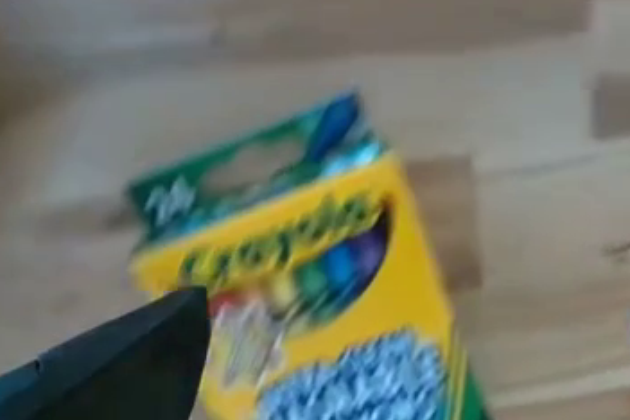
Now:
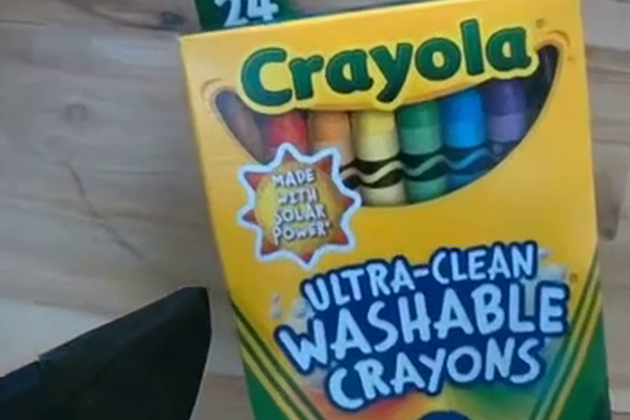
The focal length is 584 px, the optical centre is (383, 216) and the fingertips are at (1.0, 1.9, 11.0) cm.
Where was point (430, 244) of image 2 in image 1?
[338, 346]
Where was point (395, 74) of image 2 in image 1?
[285, 246]
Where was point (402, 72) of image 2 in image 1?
[289, 244]
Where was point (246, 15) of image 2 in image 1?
[171, 210]
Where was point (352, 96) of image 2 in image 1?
[259, 268]
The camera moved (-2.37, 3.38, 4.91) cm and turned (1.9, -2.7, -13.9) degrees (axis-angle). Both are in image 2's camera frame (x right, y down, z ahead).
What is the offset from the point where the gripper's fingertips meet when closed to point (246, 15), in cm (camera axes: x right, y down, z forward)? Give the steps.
In image 1: (171, 210)
Lens distortion: small
Corrected for the turn = (171, 210) rotated by (-1.9, 2.7, 13.9) degrees = (207, 183)
Parallax in y = 183 - 15 = 168 px
Pixels from centre = 183 - 216 = -33 px
Depth = (focal length * move down - pixels from centre * move ahead) / parallax = (584 * 3.38 - (-33) * 4.91) / 168 = (1973.92 - (-162.03)) / 168 = 2135.95 / 168 = 12.7 cm
Right of the camera = (x - centre x) * depth / focal length = (246 - 383) * 12.7 / 584 = -3.0 cm
Down from the camera = (y - centre y) * depth / focal length = (15 - 216) * 12.7 / 584 = -4.4 cm
Offset = (right, down, depth) - fingertips = (-3.0, -4.4, 12.7) - (1.0, 1.9, 11.0) = (-4.0, -6.3, 1.7) cm
Would closing now pinch that exact spot? no
